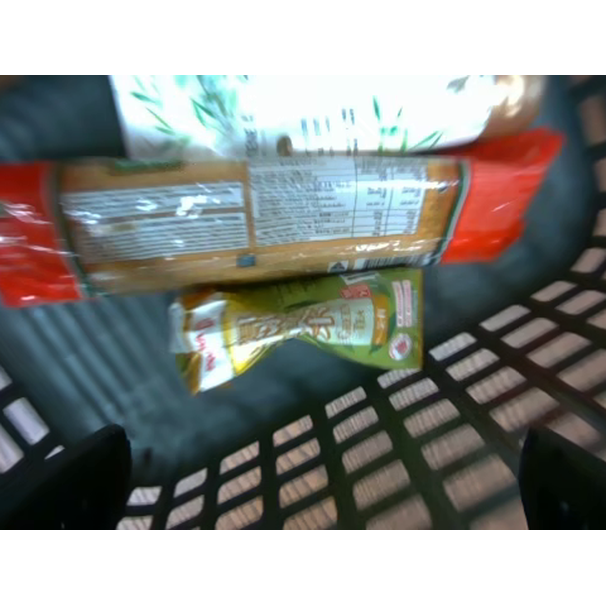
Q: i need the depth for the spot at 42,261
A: 18.8 cm.
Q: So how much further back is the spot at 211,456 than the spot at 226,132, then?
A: 6.9 cm.
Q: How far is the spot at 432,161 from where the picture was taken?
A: 19.7 cm.
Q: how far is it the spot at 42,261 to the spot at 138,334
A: 7.8 cm.
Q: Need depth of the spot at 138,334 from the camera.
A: 25.4 cm.
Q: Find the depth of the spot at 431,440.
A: 20.2 cm.
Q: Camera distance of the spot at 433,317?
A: 26.7 cm.
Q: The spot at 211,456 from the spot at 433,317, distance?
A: 17.2 cm.
